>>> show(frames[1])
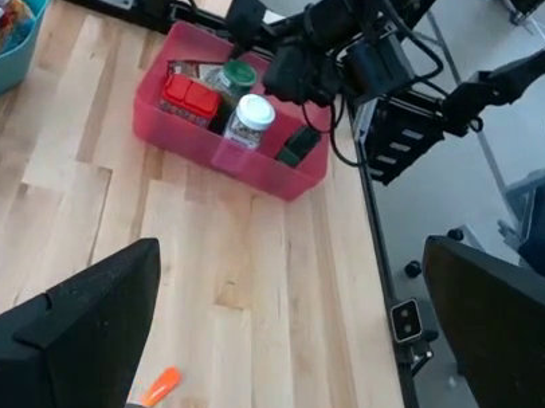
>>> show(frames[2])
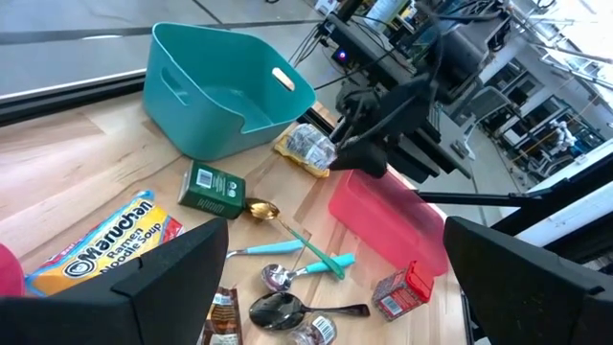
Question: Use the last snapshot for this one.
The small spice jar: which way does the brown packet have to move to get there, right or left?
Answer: Right

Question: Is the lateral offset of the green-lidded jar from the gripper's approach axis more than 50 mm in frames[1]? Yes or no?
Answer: No

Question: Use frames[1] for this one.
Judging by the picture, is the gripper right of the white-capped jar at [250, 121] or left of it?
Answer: Right

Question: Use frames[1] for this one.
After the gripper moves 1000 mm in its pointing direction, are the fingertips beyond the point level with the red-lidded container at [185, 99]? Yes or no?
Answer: Yes

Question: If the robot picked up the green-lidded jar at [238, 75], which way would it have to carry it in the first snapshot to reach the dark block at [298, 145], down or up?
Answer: Down

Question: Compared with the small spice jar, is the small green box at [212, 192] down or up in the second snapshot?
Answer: Up

